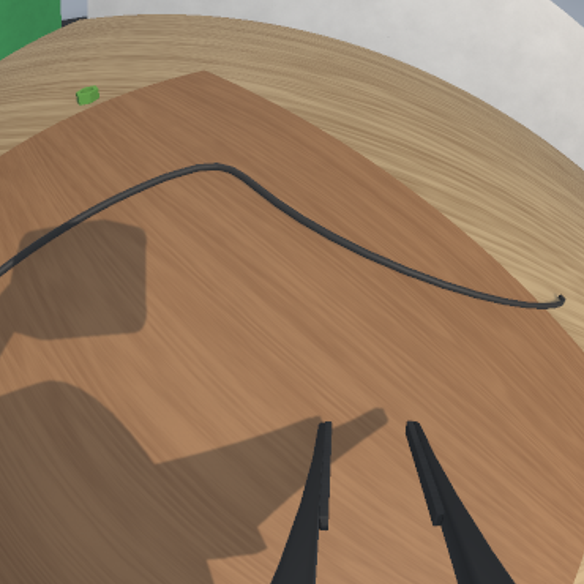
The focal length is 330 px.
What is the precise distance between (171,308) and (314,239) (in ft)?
0.223

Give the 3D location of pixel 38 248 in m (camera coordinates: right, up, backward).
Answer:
(-0.111, 0.023, -0.115)

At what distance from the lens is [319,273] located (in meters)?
0.135

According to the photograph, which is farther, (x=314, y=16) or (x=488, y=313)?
(x=314, y=16)

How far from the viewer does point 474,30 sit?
353mm

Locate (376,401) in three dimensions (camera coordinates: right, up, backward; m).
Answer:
(0.029, -0.038, -0.108)

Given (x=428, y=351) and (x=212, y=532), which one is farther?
(x=428, y=351)

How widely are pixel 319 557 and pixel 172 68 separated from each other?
1.112ft

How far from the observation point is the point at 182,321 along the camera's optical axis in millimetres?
112

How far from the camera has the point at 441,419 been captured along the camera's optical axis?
0.357ft

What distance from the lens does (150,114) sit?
18.4cm

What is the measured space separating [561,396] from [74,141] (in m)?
0.312

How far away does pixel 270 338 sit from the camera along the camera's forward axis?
0.115 meters

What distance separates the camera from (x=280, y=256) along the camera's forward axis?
13.6cm

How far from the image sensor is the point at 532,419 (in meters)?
0.115

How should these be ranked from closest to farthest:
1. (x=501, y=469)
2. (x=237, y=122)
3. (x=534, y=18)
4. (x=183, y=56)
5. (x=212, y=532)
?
(x=212, y=532) < (x=501, y=469) < (x=237, y=122) < (x=183, y=56) < (x=534, y=18)
